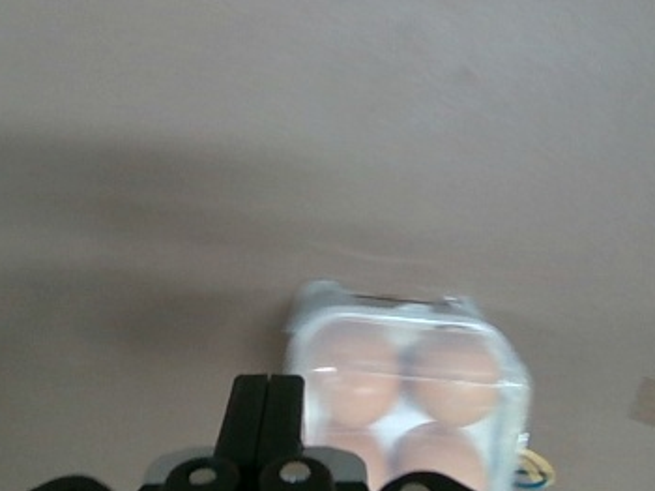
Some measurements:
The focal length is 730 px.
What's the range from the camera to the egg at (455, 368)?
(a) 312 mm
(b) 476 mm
(a)
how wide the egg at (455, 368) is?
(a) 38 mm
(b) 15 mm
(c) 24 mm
(a)
